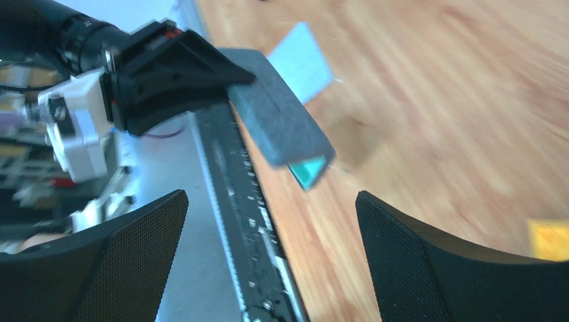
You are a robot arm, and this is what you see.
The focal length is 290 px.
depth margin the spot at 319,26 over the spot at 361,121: 6.8 cm
